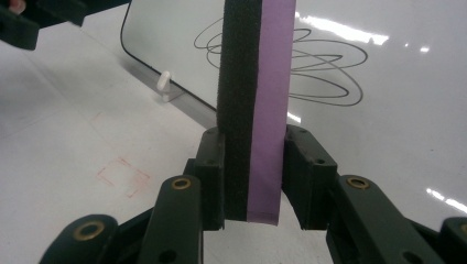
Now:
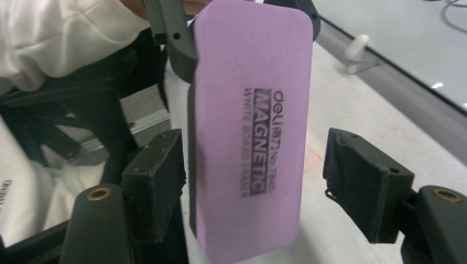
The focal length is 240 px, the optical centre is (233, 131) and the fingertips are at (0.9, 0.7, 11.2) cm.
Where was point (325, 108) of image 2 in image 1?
[148, 133]
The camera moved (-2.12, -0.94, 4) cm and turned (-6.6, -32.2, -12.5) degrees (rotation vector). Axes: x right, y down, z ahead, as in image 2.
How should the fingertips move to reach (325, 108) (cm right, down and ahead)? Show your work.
Same point in image 1: (148, 133)
Lens distortion: small
Without the rotation = (148, 133) rotated by (6.6, 32.2, 12.5) degrees = (291, 102)
Disparity in x = 291 − 325 = -34 px
Pixels from centre = 291 − 233 = 58 px
Depth = (focal length × move right − pixels from centre × move ahead) ÷ disparity = (240 × (-2.12) − 58 × 4) ÷ (-34) = (-508.8 − 232) ÷ (-34) = -740.8 ÷ (-34) = 21.8 cm
Right of the camera = (x − centre x) × depth ÷ focal length = (325 − 233) × 21.8 ÷ 240 = 8.4 cm
Down from the camera = (y − centre y) × depth ÷ focal length = (108 − 131) × 21.8 ÷ 240 = -2.1 cm
Offset = (right, down, depth) − fingertips = (8.4, -2.1, 21.8) − (0.9, 0.7, 11.2) = (7.5, -2.8, 10.6) cm
If I closed now, would that point be between the fingertips? no
